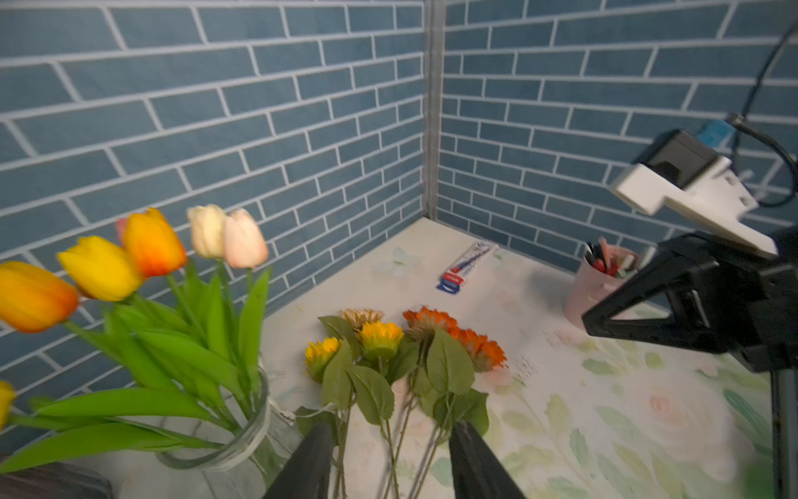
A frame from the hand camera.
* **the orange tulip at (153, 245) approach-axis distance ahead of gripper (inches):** 4.7
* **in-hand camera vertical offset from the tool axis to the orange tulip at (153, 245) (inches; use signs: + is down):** -0.4
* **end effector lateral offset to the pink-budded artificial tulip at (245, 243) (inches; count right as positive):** -4.6
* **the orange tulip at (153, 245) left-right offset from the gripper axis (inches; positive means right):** -6.6
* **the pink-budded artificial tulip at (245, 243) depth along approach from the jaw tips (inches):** 5.8
